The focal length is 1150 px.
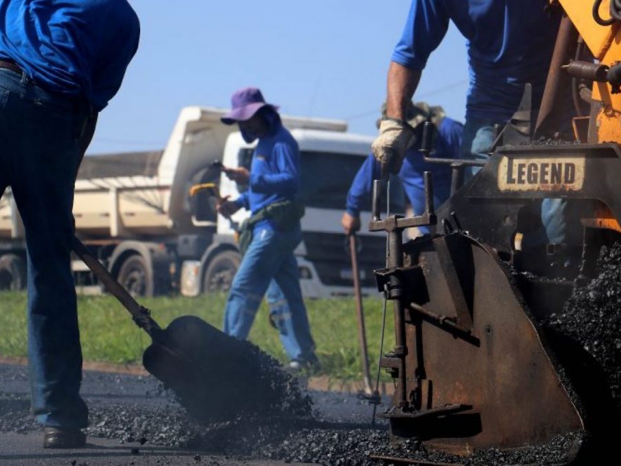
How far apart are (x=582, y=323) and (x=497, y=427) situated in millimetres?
434

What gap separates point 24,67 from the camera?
4634 mm

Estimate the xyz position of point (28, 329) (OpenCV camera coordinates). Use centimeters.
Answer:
(-121, 42, 495)

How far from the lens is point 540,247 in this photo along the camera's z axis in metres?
4.21

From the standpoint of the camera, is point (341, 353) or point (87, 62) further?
point (341, 353)

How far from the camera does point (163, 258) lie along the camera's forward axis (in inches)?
797

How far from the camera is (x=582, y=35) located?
3810 mm

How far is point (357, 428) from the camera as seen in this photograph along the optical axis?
5.34 m

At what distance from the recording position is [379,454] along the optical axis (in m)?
3.92

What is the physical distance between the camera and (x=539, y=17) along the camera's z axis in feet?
17.7

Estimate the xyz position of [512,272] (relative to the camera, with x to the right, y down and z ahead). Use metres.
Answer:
(0.65, 0.13, 3.72)

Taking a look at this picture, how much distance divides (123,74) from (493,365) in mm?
2227

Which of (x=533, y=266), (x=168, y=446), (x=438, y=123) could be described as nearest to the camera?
(x=533, y=266)

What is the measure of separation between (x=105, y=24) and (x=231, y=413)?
5.84 ft

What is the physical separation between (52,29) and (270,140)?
5007 mm

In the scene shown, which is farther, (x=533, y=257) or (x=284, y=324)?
(x=284, y=324)

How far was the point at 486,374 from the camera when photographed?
3.64 meters

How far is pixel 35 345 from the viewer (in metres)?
4.85

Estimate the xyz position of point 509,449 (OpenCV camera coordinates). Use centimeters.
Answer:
(61, 66, 352)

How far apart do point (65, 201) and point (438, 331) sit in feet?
6.01

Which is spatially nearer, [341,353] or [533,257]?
[533,257]

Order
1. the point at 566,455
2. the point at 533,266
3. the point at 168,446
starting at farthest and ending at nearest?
the point at 168,446
the point at 533,266
the point at 566,455

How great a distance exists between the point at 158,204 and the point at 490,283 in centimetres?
1755
